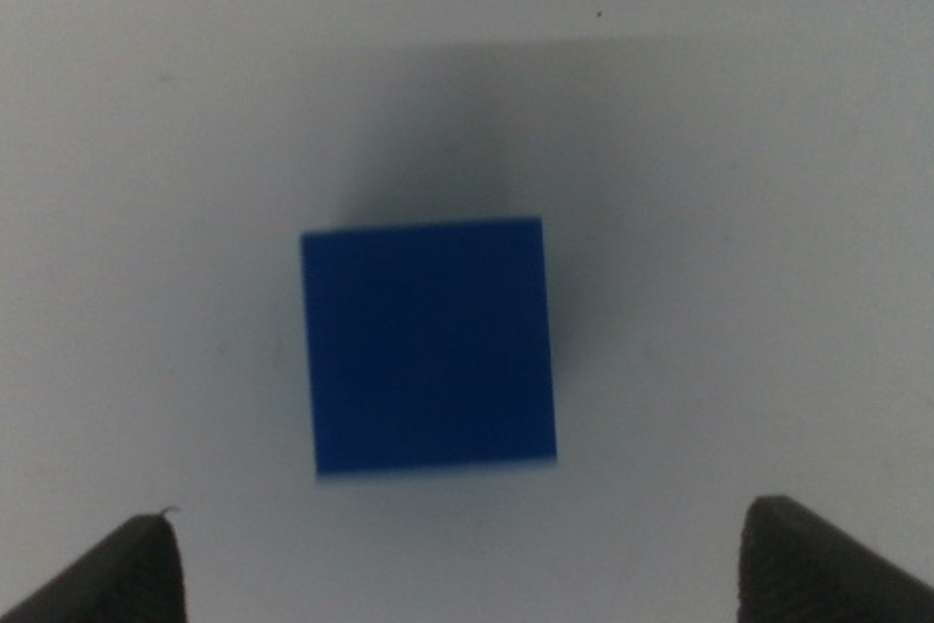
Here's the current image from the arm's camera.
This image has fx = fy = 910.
Q: The blue cube: how far above or below the gripper axis, as the wrist camera sees it? Tell me briefly.
A: Approximately 0.013 metres up.
Q: Which direction and how far sideways to align the fingertips with the blue cube? Tell me briefly.
A: Something like 0.005 metres to the left.
Q: Compute the distance along the gripper's forward axis from the finger tips to the blue cube. Tell me briefly.
A: 0.081 metres ahead.
